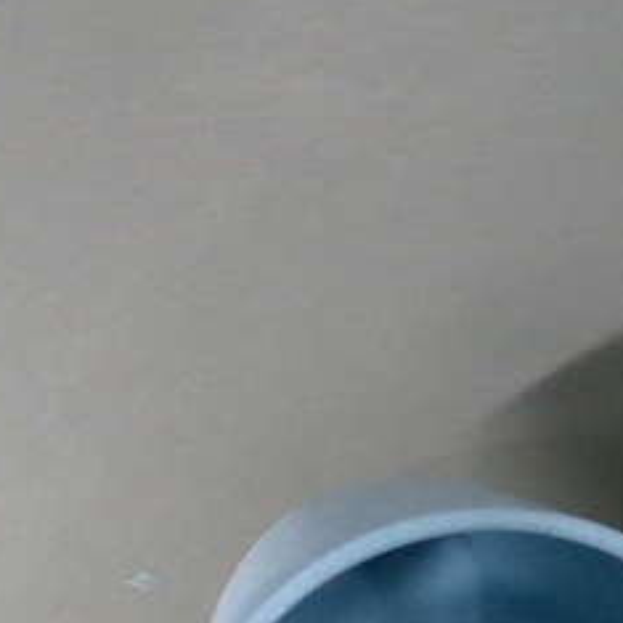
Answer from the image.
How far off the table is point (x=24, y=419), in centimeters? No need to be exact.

0 centimeters

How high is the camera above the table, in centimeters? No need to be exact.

20 centimeters

